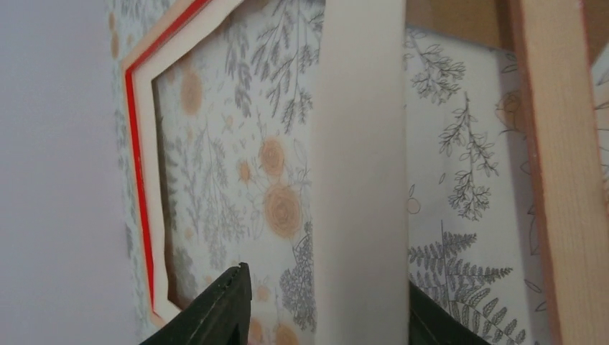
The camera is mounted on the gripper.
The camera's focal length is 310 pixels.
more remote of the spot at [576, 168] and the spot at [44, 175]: The spot at [44, 175].
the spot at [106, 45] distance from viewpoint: 502 millimeters.
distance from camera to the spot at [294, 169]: 224 millimeters.
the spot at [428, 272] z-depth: 161 millimeters.
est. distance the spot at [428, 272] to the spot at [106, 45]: 577 millimeters.
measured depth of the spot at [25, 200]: 417 millimeters.
